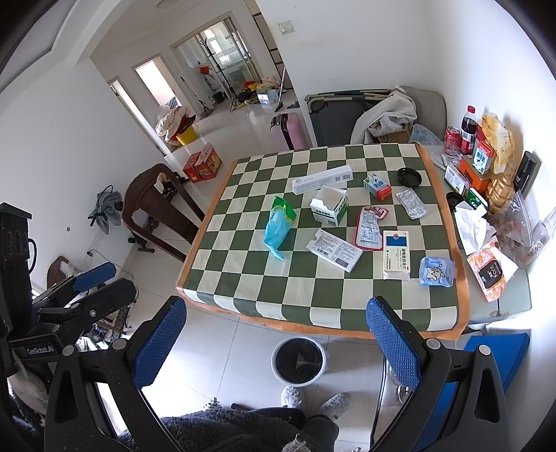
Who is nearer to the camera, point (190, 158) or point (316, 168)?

Point (316, 168)

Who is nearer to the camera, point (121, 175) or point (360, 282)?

Point (360, 282)

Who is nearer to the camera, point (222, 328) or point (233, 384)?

Point (233, 384)

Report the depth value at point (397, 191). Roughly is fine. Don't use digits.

Sixty-two centimetres

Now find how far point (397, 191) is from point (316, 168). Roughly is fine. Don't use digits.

Thirty-two centimetres

